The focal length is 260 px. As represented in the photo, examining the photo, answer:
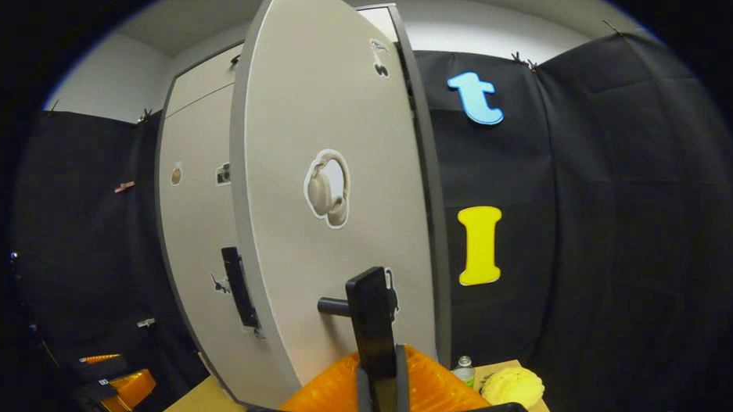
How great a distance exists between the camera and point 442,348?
28.3cm

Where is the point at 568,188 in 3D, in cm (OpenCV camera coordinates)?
(70.1, -9.8, 67.0)

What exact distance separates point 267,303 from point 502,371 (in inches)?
26.67

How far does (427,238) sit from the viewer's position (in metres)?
0.28

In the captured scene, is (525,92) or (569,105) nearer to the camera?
(569,105)

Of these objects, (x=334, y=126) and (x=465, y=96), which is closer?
(x=334, y=126)

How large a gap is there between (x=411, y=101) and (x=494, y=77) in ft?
2.69

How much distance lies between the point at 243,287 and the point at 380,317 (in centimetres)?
26.9

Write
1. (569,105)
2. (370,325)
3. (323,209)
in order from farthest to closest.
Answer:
1. (569,105)
2. (323,209)
3. (370,325)

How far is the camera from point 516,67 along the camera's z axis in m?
0.79

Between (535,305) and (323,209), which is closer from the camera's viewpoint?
(323,209)

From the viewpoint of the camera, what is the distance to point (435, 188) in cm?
28.7

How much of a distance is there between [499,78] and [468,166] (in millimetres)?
495

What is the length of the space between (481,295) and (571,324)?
394mm

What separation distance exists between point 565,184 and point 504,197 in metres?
0.26

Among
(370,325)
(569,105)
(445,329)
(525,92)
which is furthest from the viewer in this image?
(525,92)

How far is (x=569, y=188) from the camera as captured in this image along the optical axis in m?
0.67

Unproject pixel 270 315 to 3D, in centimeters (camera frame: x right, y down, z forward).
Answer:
(-4.6, 5.6, 10.0)

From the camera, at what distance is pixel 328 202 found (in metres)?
0.15

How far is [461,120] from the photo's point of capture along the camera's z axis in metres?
0.79

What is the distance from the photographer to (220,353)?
36.1 centimetres

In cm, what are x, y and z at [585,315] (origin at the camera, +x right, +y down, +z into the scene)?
(74.2, 38.8, 51.9)

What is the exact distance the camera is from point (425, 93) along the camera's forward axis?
81.1 centimetres
